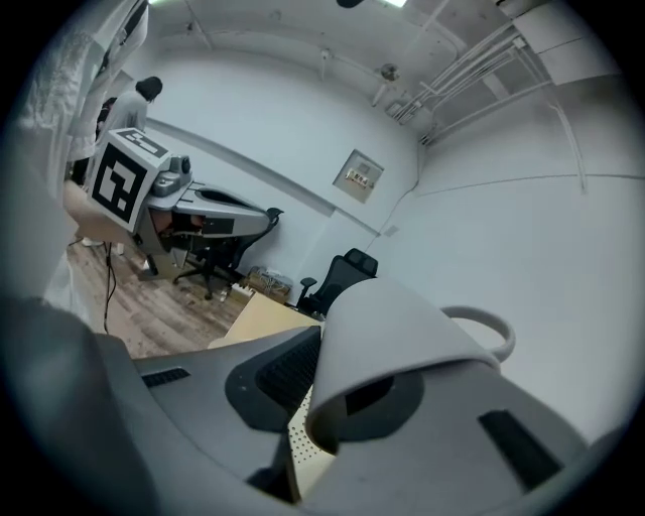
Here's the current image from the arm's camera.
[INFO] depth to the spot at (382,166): 1.708 m
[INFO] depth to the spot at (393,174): 1.734 m
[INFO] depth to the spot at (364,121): 1.563 m
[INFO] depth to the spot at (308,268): 1.951 m
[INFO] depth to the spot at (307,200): 1.816 m
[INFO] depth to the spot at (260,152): 1.566 m
